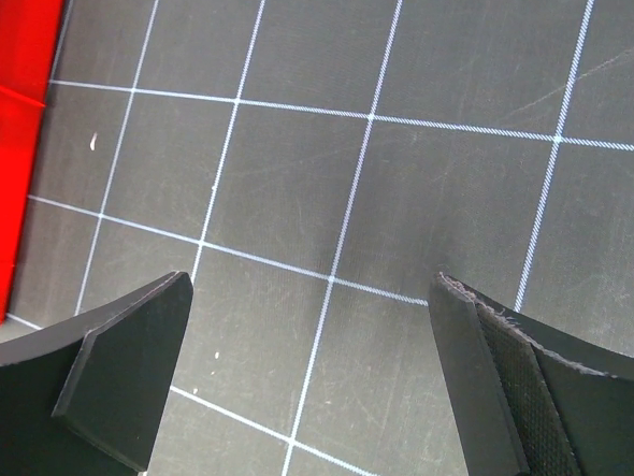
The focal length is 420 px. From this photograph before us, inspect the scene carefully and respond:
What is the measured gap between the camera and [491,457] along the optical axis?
9.9cm

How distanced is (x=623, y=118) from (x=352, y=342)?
0.196 meters

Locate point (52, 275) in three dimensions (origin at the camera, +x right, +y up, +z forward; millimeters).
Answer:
(-229, -33, 360)

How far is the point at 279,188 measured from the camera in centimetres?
29.1

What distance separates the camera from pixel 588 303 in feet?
0.724

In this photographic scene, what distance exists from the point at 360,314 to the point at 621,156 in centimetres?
16.8

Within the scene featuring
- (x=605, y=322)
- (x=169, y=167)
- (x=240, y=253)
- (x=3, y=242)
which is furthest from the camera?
(x=3, y=242)

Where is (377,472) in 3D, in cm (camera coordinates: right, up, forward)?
(3.6, -14.0, 25.0)

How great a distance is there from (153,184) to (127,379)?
0.842ft

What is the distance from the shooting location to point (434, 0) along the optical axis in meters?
0.265

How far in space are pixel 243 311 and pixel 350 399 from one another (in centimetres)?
9.3

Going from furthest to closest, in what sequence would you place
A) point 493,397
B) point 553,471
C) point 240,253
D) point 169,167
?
point 169,167 > point 240,253 > point 493,397 > point 553,471

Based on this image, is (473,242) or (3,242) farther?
(3,242)

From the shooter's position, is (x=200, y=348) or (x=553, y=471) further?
(x=200, y=348)

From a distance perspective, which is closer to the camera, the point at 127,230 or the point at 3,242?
the point at 127,230

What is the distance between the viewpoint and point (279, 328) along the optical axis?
0.923 ft

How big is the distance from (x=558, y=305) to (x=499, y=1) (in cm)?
18.2

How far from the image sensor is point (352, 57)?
281 millimetres

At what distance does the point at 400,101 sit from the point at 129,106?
8.89 inches

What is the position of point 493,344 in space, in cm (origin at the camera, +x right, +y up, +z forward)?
(4.2, -2.5, 10.0)

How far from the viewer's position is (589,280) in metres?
0.221

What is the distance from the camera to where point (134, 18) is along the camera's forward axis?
355mm

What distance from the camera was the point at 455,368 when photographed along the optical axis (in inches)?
4.97
